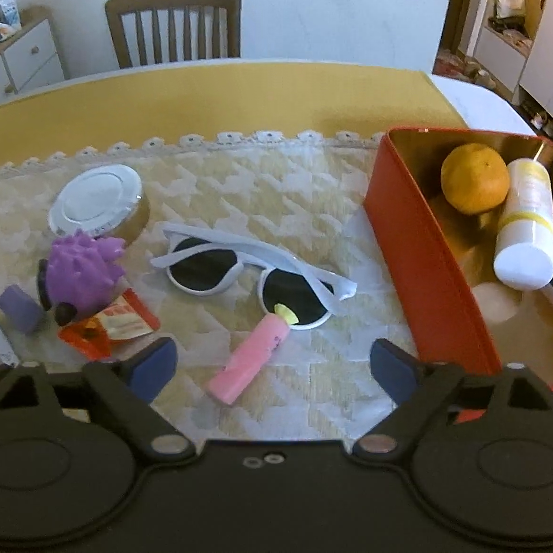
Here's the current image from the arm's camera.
In the photo, is the white sunglasses further right or further left than the red wrapper? Format: JSON
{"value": "right"}
Would a finger opening of 3 cm be too small for the pink tube? Format: JSON
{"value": false}
The white bottle is the target. Which way does the pink tube have to move in the image to reach it, right or left? Format: JSON
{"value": "right"}
